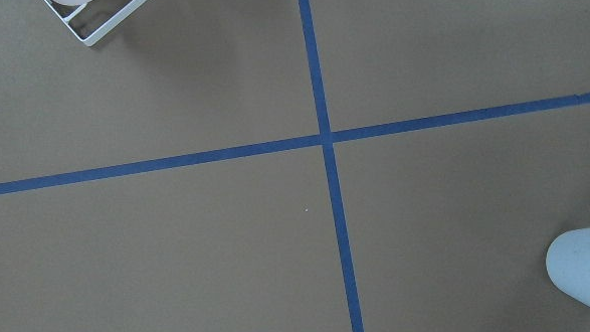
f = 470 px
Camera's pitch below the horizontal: 85 deg
